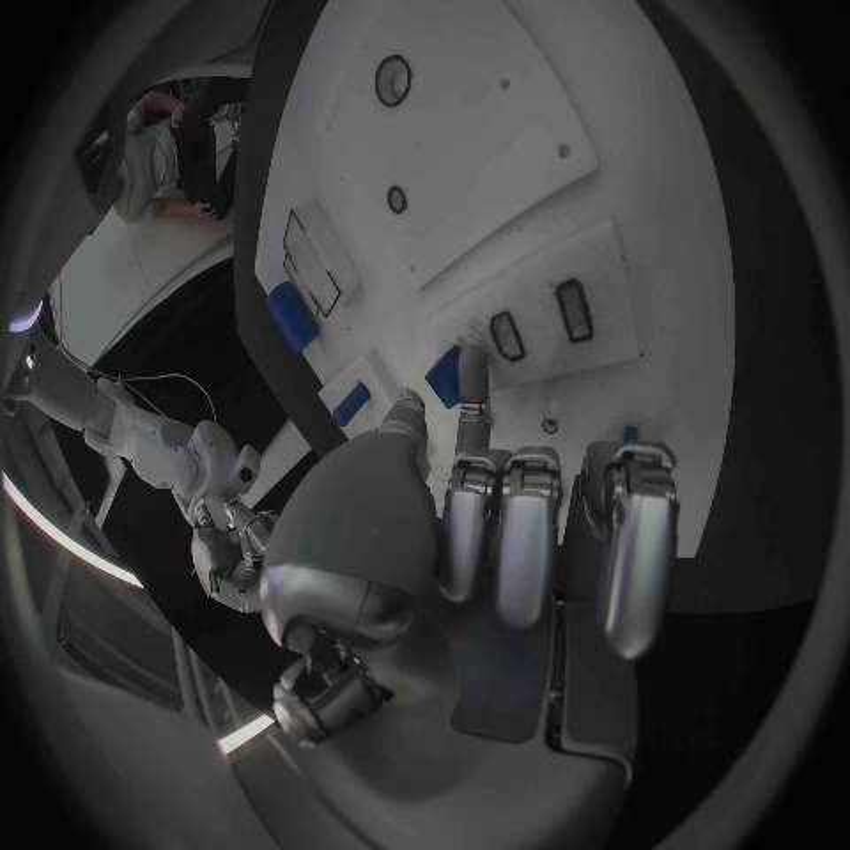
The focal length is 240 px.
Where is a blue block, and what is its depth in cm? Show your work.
Pixel: (284, 301)
Edge pixels: (276, 288), (307, 344)
Size in the image = √((307 − 276)² + (344 − 288)²) = 64 px
True size ≈ 5.6 cm
Distance = focal length × true size ÷ size in the image = 240 × 5.6 ÷ 64 = 21.0 cm
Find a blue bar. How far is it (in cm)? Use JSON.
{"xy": [358, 397], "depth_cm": 21.0}
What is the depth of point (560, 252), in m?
0.078
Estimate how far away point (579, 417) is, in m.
0.123
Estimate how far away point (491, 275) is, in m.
0.108
